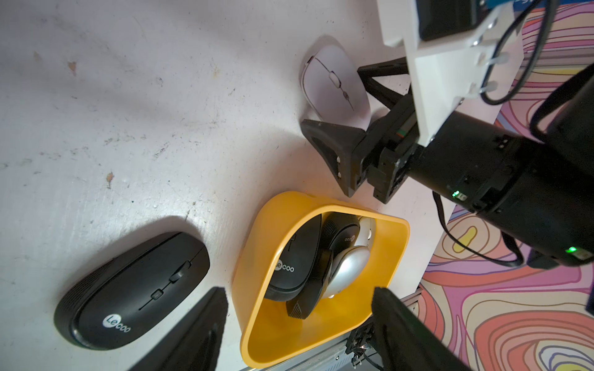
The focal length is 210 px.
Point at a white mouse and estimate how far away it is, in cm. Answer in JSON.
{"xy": [333, 87], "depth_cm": 20.6}
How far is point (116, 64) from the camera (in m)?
0.123
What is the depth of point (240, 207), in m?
0.202
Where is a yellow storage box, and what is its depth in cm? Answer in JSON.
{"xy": [277, 336], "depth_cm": 22.9}
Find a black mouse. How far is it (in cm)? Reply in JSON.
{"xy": [120, 300], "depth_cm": 14.1}
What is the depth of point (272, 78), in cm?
17.9
